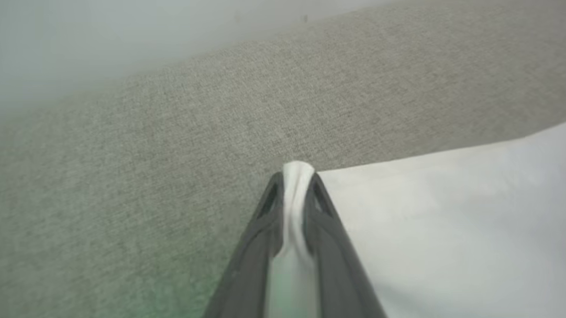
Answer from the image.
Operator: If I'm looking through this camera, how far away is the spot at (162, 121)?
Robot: Its depth is about 13.5 centimeters.
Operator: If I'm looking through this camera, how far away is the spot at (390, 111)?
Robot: Its depth is about 13.7 centimeters.
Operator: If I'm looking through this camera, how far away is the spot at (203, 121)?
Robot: Its depth is about 13.6 centimeters.
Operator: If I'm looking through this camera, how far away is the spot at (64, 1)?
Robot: Its depth is about 22.4 centimeters.
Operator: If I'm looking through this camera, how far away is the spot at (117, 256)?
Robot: Its depth is about 9.4 centimeters.
